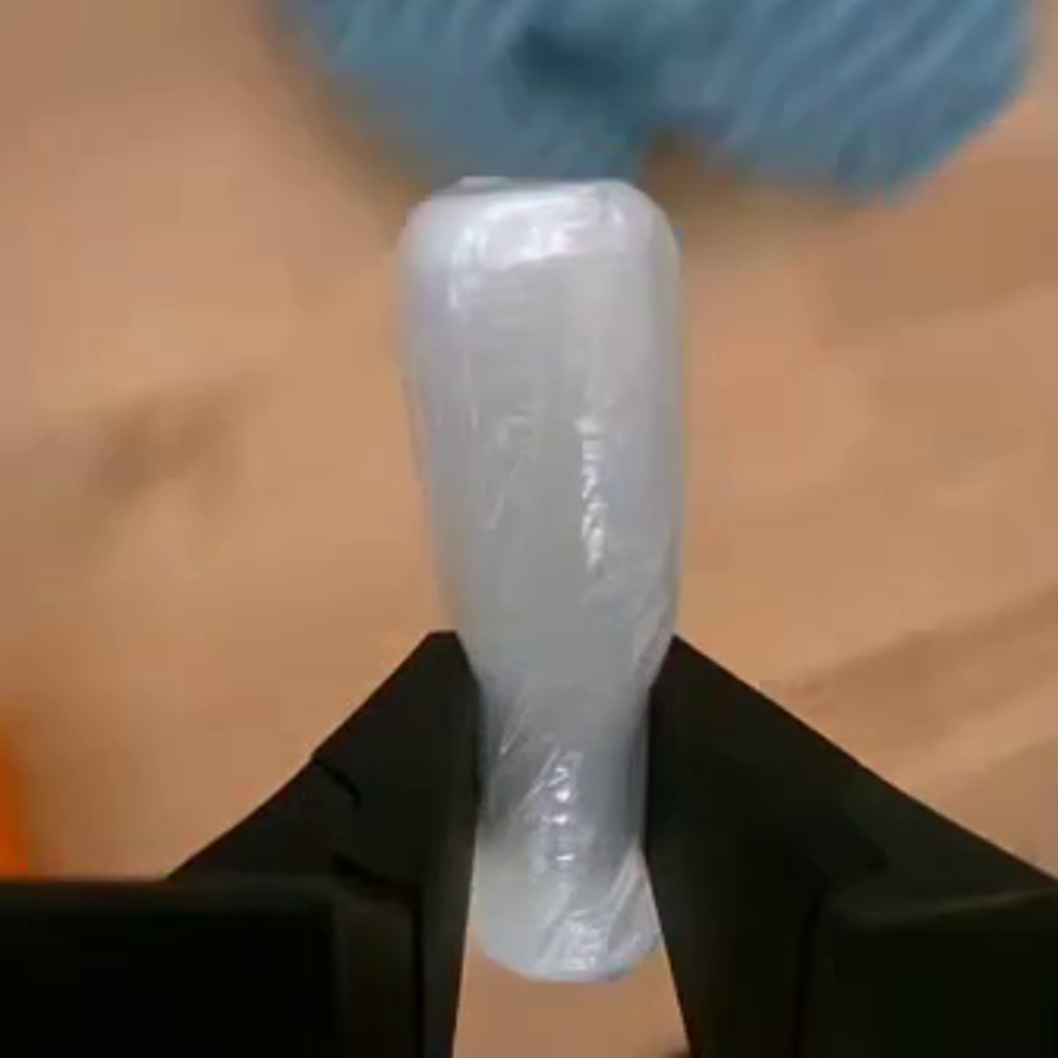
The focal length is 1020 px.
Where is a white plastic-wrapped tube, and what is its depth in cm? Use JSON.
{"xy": [540, 259], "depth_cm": 9.1}
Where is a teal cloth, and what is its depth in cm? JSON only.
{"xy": [813, 45], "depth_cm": 27.7}
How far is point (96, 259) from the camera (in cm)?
30.8
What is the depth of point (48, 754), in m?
0.305
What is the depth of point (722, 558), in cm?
33.3
